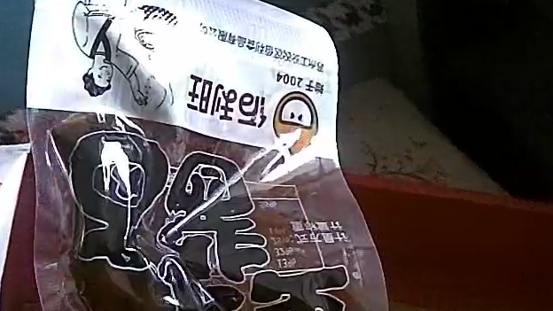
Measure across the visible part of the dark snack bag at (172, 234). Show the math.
Real size ≈ 7.2 cm
Edge pixels: (35, 241), (365, 225)
Size in pixels = √((365 - 35)² + (241 - 225)²) = 330 px
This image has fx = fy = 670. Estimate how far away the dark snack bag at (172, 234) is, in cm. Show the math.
Depth = focal length × real size / size in pixels = 670 × 7.2 / 330 = 14.6 cm
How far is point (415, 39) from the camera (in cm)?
34.5
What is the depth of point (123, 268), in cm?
13.6
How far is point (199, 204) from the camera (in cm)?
14.0
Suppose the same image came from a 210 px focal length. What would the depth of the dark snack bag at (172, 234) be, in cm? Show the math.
Depth = focal length × real size / size in pixels = 210 × 7.2 / 330 = 4.6 cm
